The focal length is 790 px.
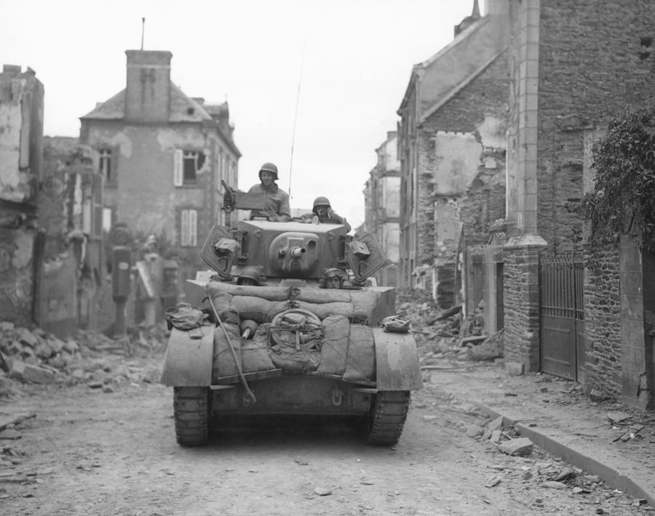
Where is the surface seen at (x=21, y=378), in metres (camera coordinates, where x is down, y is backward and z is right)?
(1.93, -12.59, -4.90)

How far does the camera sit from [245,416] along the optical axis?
31.1ft

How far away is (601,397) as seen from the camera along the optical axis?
1022 centimetres

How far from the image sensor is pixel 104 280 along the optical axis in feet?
72.7

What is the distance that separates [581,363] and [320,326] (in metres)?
5.74

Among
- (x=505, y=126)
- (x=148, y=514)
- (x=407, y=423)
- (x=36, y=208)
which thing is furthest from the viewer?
(x=505, y=126)

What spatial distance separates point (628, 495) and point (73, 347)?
1236 centimetres

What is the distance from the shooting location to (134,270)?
25891mm

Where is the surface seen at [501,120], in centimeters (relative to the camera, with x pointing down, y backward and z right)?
(-487, -2777, 616)

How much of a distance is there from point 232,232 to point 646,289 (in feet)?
16.7

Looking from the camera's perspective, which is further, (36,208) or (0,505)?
(36,208)

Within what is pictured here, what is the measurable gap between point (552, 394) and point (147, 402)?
19.3ft

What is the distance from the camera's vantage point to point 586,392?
1077 cm

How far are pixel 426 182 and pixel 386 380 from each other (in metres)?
21.0

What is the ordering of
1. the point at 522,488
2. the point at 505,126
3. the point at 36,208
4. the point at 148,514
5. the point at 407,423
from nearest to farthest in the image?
1. the point at 148,514
2. the point at 522,488
3. the point at 407,423
4. the point at 36,208
5. the point at 505,126

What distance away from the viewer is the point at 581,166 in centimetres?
1506

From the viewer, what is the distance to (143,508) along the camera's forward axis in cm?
566

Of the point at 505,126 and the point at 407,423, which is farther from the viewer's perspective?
the point at 505,126

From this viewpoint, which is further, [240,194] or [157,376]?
[157,376]

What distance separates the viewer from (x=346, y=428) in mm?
9289

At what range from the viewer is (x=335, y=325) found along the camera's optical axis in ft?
26.0

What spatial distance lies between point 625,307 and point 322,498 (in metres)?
5.45

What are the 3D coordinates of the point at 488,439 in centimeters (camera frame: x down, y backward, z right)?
(204, -884, 181)
